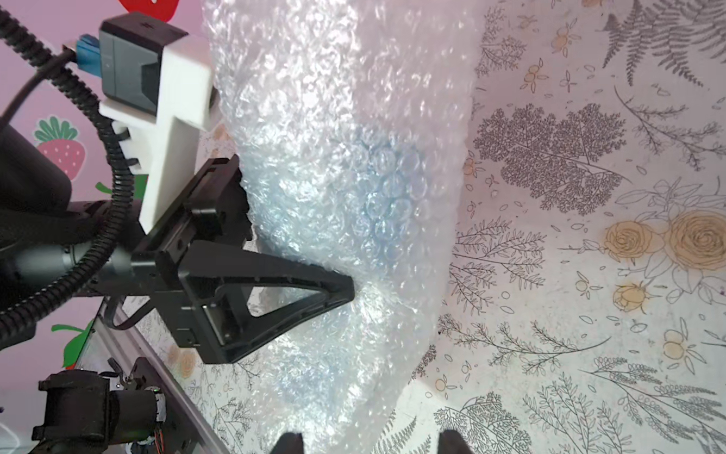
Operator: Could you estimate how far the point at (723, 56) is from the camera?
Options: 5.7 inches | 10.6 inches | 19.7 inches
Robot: 10.6 inches
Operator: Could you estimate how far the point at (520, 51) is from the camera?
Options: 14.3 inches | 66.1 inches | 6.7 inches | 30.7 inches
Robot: 14.3 inches
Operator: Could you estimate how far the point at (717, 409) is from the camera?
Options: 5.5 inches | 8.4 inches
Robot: 8.4 inches
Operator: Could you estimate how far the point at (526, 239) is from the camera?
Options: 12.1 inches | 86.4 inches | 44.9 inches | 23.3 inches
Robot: 12.1 inches
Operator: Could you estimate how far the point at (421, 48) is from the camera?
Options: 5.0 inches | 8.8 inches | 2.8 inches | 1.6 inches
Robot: 5.0 inches
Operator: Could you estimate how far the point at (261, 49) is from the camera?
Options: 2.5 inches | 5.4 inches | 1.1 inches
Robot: 5.4 inches
